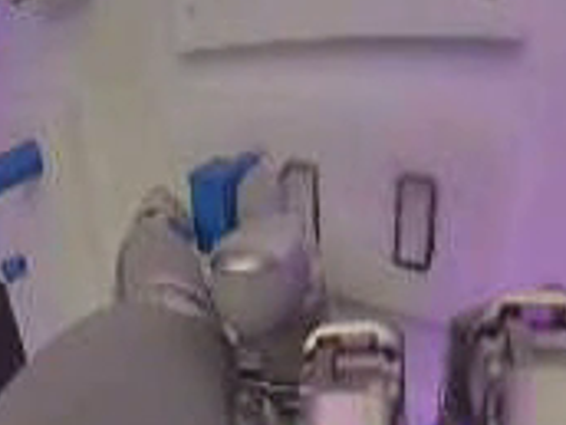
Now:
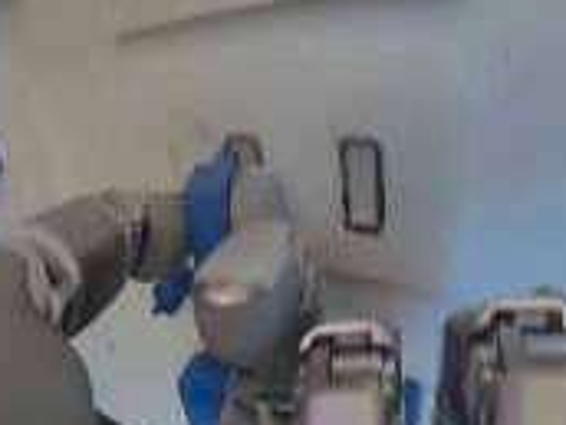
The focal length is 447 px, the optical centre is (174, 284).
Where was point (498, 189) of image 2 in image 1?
[538, 238]
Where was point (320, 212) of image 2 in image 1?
[369, 244]
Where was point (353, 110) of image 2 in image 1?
[413, 149]
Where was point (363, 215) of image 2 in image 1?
[412, 252]
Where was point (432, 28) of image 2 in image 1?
[490, 81]
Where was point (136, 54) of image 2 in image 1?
[204, 73]
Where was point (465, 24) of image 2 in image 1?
[519, 81]
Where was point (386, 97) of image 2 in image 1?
[443, 140]
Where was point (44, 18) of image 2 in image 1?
[113, 26]
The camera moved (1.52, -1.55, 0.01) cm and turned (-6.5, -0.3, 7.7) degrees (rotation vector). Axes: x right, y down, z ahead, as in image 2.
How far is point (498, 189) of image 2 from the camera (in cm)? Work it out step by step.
In image 1: (538, 238)
Lens distortion: too large to triangulate
Depth by eye: about 9.8 cm
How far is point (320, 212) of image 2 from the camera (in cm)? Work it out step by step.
In image 1: (369, 244)
Lens distortion: too large to triangulate
Depth by eye: about 13.0 cm
